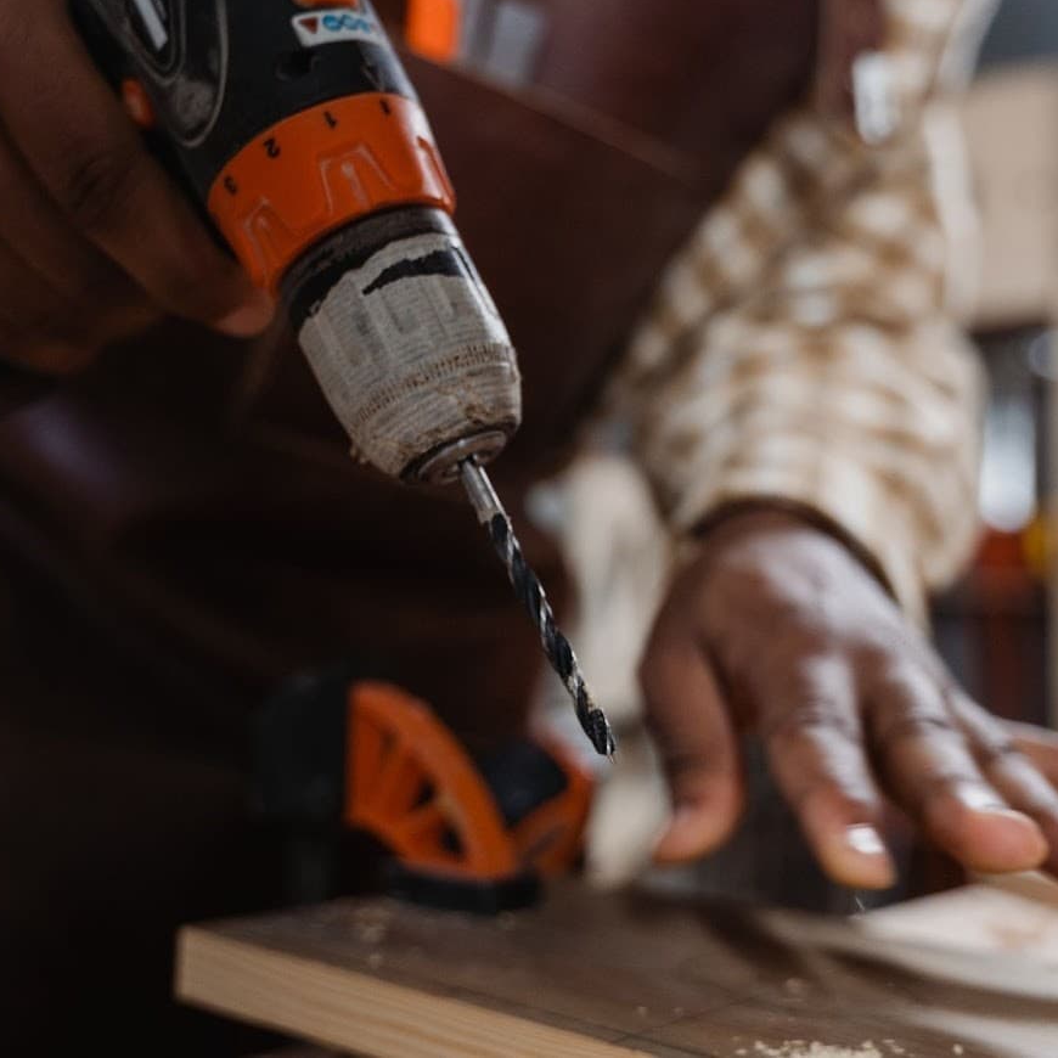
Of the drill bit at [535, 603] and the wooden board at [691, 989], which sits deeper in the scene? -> The wooden board.
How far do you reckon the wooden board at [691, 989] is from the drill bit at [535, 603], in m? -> 0.149 m.
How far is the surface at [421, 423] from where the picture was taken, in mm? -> 468 mm.
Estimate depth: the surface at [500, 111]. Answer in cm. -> 75.8 cm.
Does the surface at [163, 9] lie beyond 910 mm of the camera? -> No.
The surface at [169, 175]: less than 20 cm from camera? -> No.
